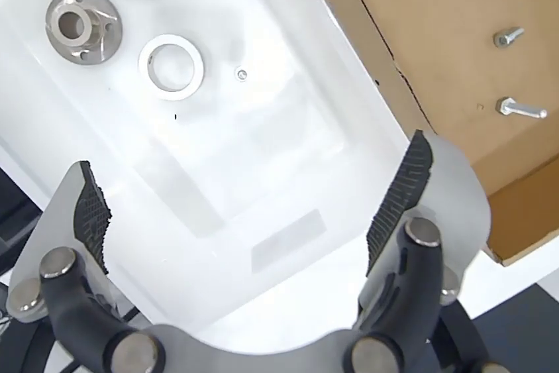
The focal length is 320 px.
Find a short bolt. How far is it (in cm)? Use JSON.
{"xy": [508, 37], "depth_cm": 24.1}
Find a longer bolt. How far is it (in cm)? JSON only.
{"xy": [521, 110], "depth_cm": 24.5}
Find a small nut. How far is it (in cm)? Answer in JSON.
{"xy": [242, 73], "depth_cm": 25.7}
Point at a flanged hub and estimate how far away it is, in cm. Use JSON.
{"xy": [82, 26], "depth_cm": 22.7}
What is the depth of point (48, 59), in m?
0.253
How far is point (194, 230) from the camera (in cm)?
29.9
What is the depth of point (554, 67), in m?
0.257
